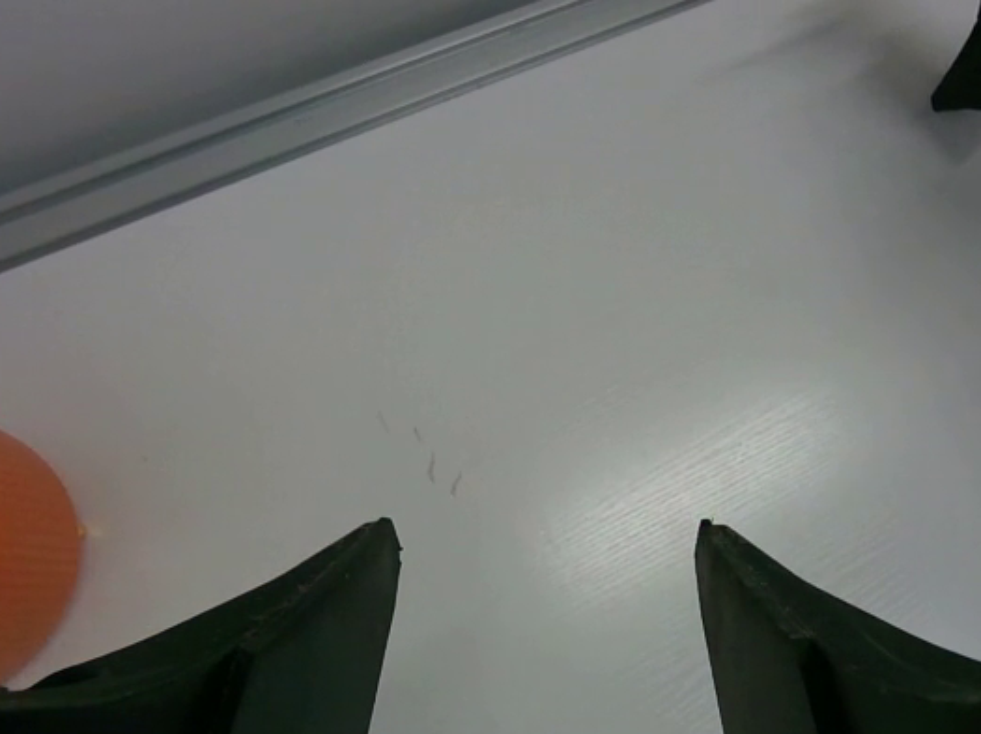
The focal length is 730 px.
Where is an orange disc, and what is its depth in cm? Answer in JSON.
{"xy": [28, 540], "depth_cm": 32.7}
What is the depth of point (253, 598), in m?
0.103
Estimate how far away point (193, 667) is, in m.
0.076
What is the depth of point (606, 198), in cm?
47.9
